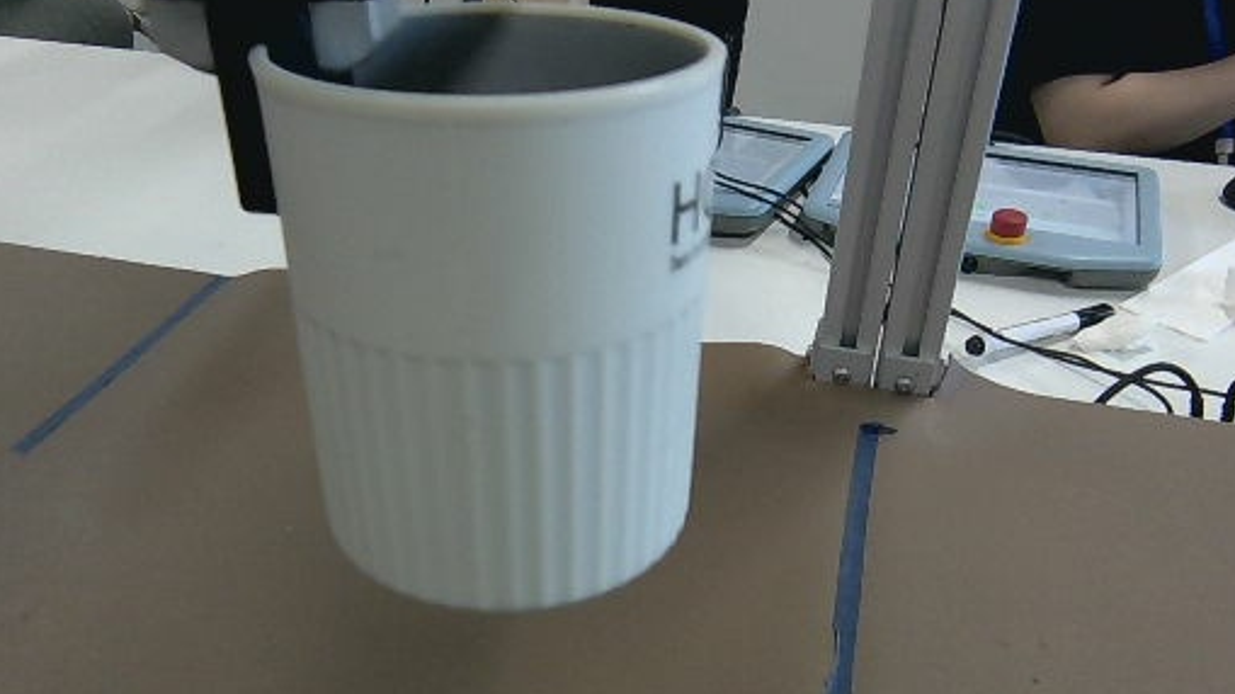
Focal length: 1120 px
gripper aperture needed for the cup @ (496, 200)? 78 mm
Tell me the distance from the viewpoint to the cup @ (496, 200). 185 mm
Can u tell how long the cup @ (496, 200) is 126 mm
